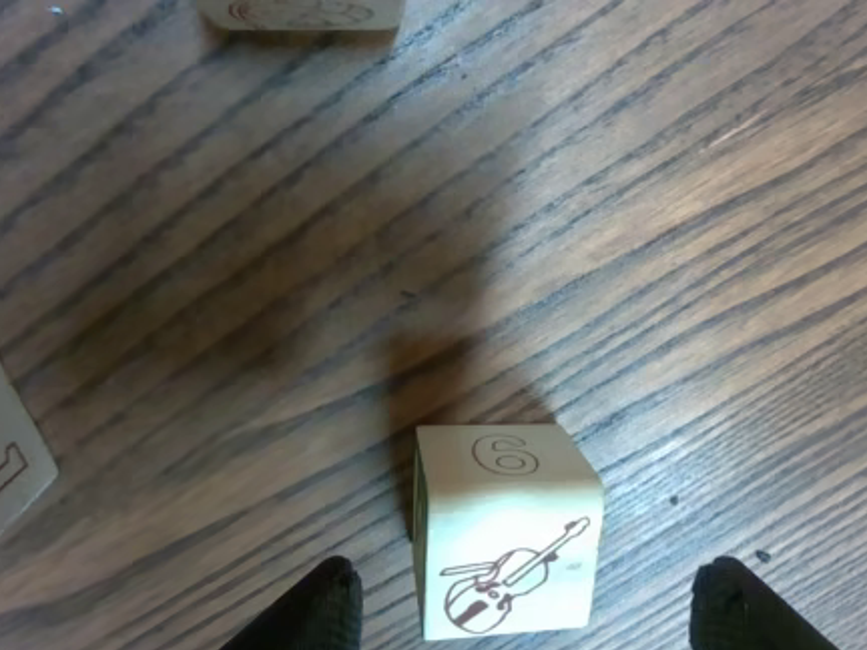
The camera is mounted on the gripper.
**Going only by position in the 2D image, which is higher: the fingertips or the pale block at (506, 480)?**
The pale block at (506, 480)

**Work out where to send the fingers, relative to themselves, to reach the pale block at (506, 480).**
Left: 0.1 inches / up: 0.2 inches / forward: 0.7 inches

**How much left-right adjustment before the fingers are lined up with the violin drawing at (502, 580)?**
Left: 0.1 inches

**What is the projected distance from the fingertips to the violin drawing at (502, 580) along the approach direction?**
0.5 inches

